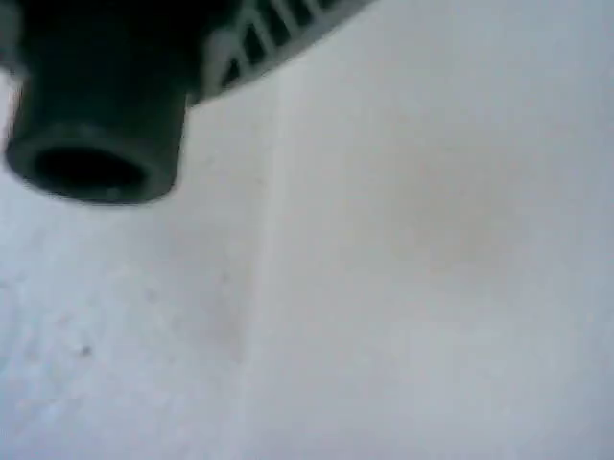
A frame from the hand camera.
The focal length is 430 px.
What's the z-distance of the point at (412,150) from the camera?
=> Its depth is about 20.6 centimeters.
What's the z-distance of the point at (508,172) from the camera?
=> Its depth is about 19.9 centimeters.
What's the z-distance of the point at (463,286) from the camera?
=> Its depth is about 19.8 centimeters.
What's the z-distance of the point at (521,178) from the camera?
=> Its depth is about 19.8 centimeters.
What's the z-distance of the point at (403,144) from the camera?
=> Its depth is about 20.7 centimeters.
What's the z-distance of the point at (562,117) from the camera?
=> Its depth is about 19.8 centimeters.
